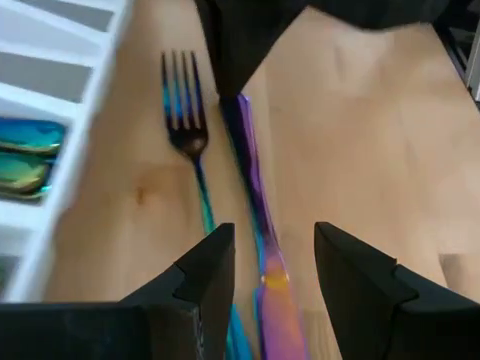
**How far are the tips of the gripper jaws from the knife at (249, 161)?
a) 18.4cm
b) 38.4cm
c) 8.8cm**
c)

